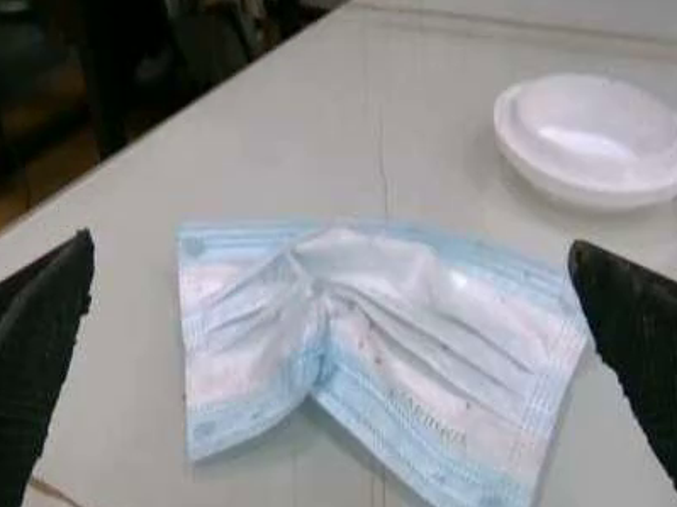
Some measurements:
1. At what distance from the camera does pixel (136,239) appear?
From where the picture was taken, pixel (136,239) is about 9.9 in away.
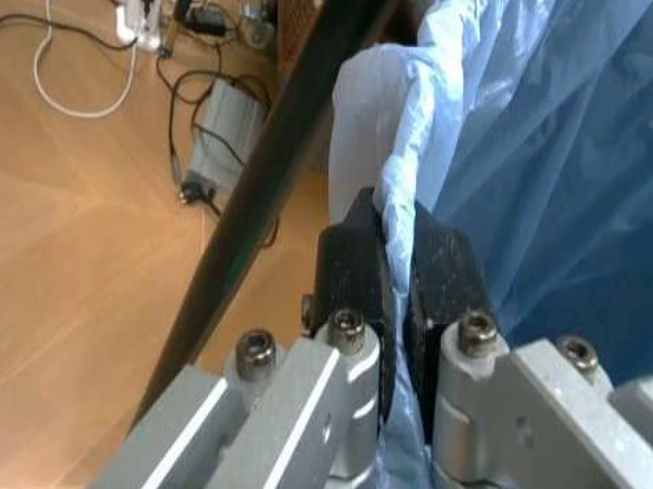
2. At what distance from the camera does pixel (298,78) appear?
From where the picture was taken, pixel (298,78) is about 14.0 in away.
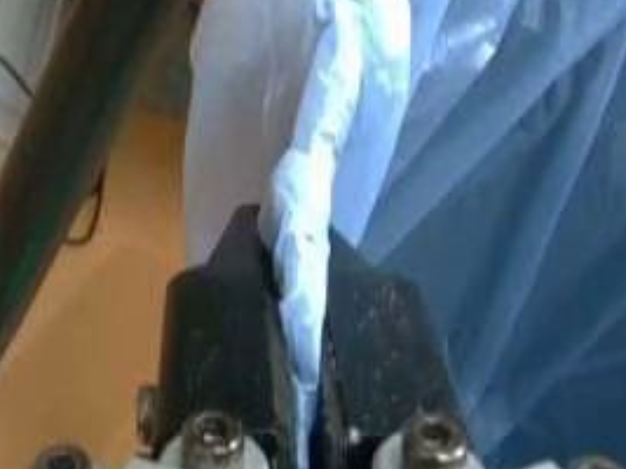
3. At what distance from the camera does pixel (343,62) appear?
From where the picture was taken, pixel (343,62) is about 5.5 in away.
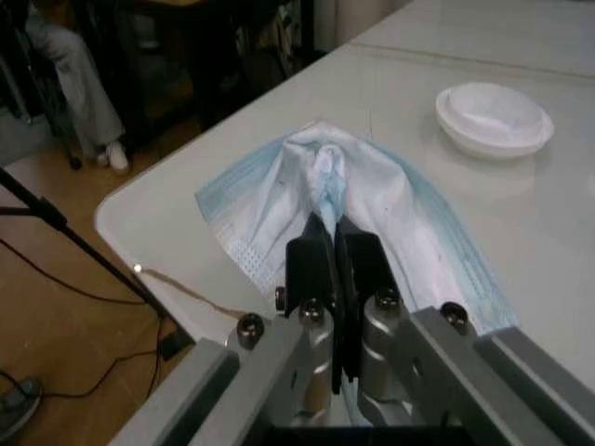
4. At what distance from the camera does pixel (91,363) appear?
From where the picture was taken, pixel (91,363) is about 40.3 in away.
